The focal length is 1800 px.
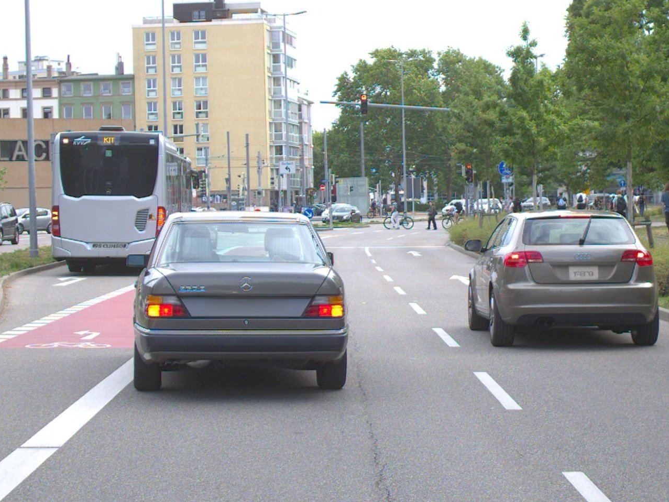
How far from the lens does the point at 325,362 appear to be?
13.3 meters

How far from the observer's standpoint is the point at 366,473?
33.2 feet

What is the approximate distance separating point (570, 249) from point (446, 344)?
1911 mm

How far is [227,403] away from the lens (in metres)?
13.5

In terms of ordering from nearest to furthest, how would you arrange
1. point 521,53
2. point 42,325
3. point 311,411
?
point 311,411
point 42,325
point 521,53

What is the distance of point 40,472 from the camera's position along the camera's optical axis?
1011 centimetres

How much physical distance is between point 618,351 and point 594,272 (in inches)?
36.3

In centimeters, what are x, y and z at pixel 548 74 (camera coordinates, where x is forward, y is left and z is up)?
(4499, -537, 440)

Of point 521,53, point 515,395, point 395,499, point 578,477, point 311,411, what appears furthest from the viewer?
point 521,53

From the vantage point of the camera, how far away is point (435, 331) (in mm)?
21128

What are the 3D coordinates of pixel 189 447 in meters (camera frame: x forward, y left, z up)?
(11.25, 0.90, -1.22)

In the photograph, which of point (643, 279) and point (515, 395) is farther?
point (643, 279)

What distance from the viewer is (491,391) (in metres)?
14.4

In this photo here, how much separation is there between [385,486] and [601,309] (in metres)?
8.47

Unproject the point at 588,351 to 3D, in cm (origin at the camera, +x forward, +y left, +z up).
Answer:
(1824, -259, -102)

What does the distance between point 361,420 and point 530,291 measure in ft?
18.5

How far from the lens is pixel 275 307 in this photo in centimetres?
1321

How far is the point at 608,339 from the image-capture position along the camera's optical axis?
64.8 feet

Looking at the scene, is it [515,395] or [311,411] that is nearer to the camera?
[311,411]

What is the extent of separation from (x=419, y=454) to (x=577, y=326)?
7.48 metres

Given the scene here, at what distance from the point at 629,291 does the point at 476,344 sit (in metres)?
2.13

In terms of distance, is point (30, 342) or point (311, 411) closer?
point (311, 411)

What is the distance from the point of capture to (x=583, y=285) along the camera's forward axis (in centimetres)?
1782
